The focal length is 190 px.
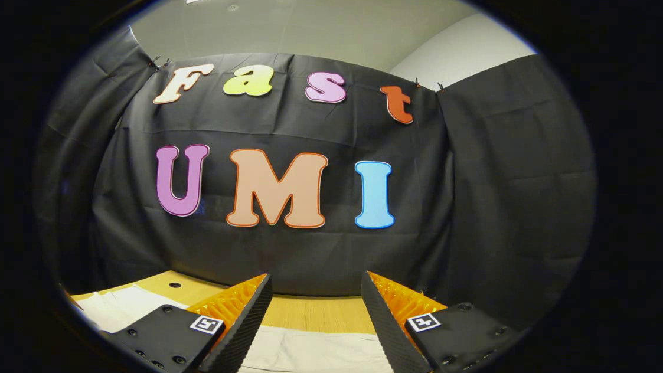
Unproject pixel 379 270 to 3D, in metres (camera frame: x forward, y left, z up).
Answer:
(0.682, -0.204, -0.384)

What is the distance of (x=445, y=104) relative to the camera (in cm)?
94.0

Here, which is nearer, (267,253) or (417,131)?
(267,253)

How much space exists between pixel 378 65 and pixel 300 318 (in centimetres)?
278.1

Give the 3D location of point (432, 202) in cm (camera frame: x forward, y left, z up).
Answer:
(79.2, -47.4, -8.0)

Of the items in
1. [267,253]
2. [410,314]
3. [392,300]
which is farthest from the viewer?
[267,253]

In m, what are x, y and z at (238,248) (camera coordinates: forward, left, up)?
(0.608, 0.346, -0.263)

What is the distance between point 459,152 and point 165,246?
154.0cm

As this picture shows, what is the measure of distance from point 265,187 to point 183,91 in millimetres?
692

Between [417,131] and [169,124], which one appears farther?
[417,131]

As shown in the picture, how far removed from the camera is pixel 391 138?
79.5cm

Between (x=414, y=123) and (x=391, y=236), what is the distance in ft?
2.103

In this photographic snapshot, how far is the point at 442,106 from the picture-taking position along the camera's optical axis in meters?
0.958

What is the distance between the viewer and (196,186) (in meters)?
0.570

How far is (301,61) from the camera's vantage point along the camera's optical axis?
0.766m

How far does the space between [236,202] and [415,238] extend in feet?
2.421

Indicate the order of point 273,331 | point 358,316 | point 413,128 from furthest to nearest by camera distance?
1. point 413,128
2. point 358,316
3. point 273,331

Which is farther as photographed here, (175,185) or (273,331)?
(175,185)

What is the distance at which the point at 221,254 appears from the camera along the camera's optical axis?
1.951 feet

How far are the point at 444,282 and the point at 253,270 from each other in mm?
899

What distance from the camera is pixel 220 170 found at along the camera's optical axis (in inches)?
23.58

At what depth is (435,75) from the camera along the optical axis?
119.3 cm

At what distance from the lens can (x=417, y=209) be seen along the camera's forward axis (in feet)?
2.482
